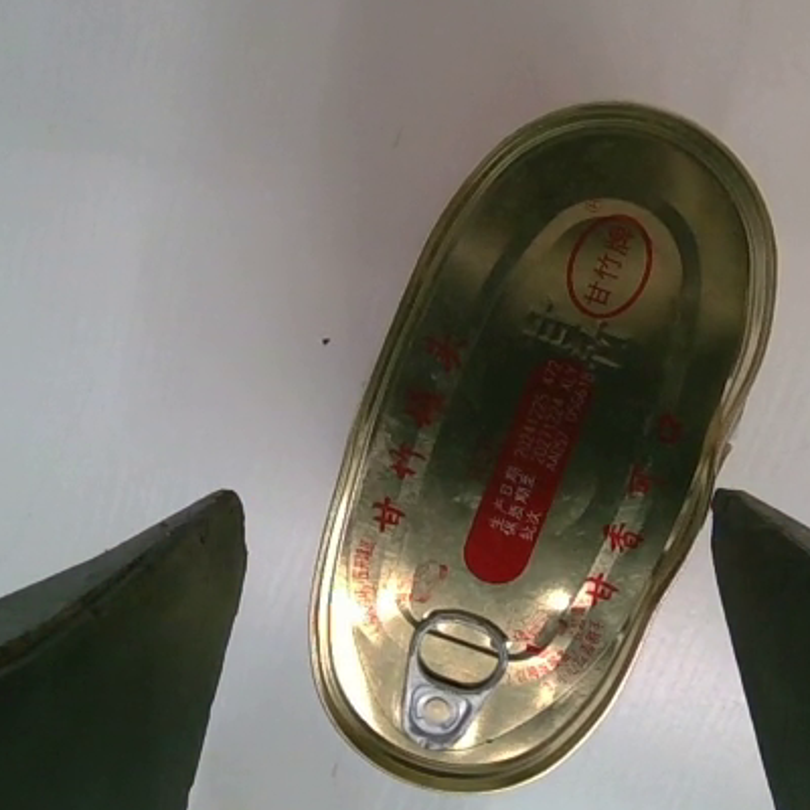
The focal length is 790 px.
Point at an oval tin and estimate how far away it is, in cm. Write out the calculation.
Pixel: (570, 361)
Edge pixels: (413, 780), (663, 112)
Size in pixels = sqrt((663 - 413)**2 + (780 - 112)**2) = 713 px
Actual size ~ 14.6 cm
Distance from the camera = focal length * actual size / size in pixels = 790 * 14.6 / 713 = 16.2 cm
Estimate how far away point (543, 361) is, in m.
0.155
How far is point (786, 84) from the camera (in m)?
0.219
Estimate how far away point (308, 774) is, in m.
0.274
